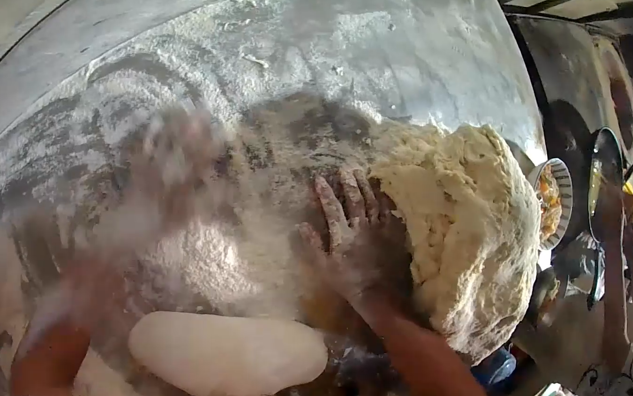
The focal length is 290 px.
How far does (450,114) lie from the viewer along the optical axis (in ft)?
1.350

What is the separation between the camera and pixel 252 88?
349mm

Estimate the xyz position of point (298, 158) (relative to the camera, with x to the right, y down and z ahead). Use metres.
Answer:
(-0.023, -0.052, 0.375)

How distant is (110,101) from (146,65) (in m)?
0.071

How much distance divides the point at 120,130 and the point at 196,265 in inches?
8.57

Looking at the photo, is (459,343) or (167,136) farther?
(459,343)

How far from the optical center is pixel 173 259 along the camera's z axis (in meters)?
0.359

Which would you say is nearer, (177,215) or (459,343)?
(177,215)

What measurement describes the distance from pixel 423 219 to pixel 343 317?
198 millimetres

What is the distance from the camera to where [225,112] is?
34.6 centimetres

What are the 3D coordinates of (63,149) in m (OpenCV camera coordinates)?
(-0.360, -0.085, 0.299)

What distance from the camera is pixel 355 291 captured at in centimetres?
36.2

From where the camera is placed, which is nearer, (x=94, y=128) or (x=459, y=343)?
(x=94, y=128)

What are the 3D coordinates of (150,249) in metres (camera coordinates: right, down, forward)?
(-0.228, 0.069, 0.348)

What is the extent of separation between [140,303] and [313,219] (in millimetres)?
289

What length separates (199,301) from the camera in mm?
375

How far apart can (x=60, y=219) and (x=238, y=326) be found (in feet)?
1.061

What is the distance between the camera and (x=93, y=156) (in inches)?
12.23

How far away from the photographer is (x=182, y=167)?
0.313 m

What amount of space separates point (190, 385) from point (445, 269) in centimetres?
36.1

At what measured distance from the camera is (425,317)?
357 millimetres
